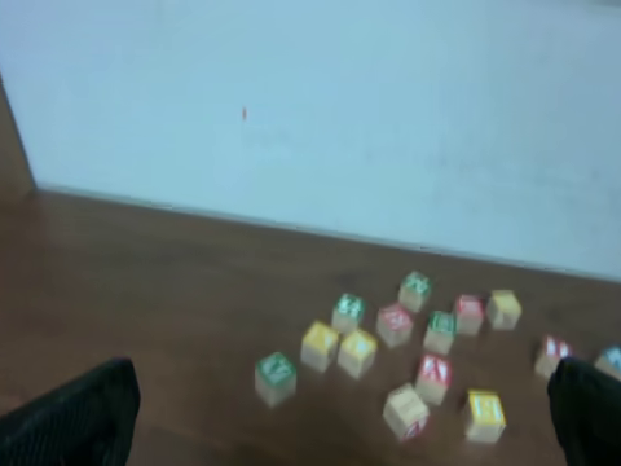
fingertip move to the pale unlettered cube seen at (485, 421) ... right by 13.4 cm, then down by 25.2 cm, then forward by 19.9 cm
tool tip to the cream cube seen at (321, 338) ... 35.7 cm
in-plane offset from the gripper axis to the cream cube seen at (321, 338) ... left by 2.0 cm, then down by 22.2 cm
